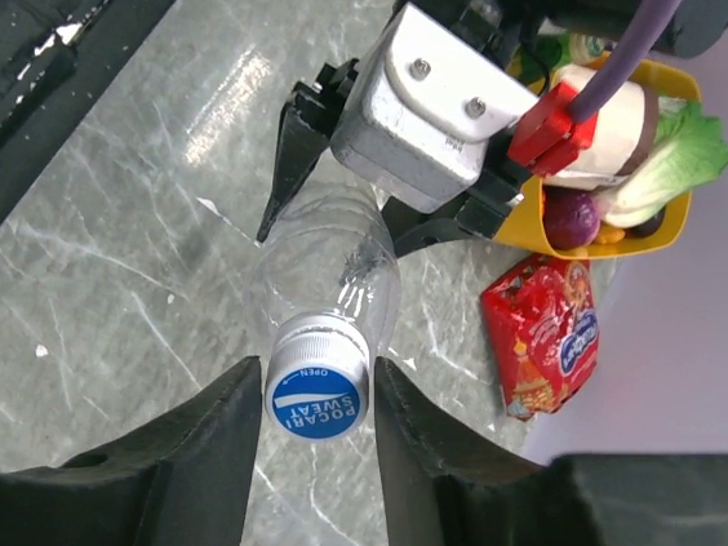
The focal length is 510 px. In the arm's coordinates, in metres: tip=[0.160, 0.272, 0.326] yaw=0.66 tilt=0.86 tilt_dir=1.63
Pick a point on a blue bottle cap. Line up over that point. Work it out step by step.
Blue bottle cap: at (318, 394)
Spot straight below the gripper: (315, 369)
Gap right in the picture ≈ -0.004 m
Gap up in the picture ≈ -0.003 m
Picture right, in the arm's axes = (cos(yaw), sin(yaw)) = (cos(0.66), sin(0.66)) = (0.790, 0.613)
Picture up, in the arm's axes = (-sin(yaw), cos(yaw)) = (-0.613, 0.790)
Move = gap right × picture right + gap up × picture up = -0.004 × (0.790, 0.613) + (-0.003) × (-0.613, 0.790) = (-0.001, -0.005) m
Goal = tip + move = (0.160, 0.272) + (-0.001, -0.005) = (0.159, 0.267) m
Distance to move = √((-0.001)² + (-0.005)²) = 0.005 m
Lined up before the move (within 0.02 m)? 0.005 < 0.02, so yes
